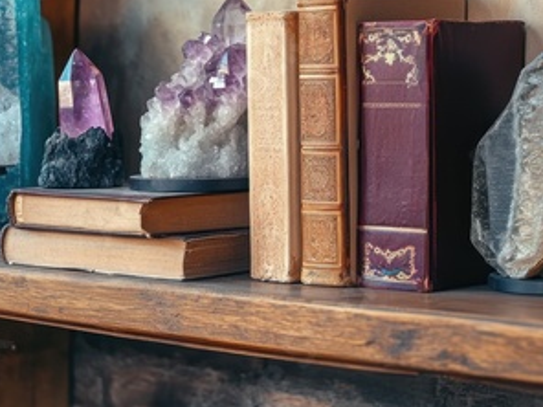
How long is the dark red book at x=426, y=143 physically? Reply in plain English. 19 cm, roughly.
Who's farther from the camera here, the turquoise crystal at x=13, y=66 or the dark red book at x=426, y=143? Reply in plain English. The turquoise crystal is the more distant one.
how far away is the dark red book at x=426, y=143 from the brown leather book at x=340, y=110
Reply in plain English. Looks like 6 cm.
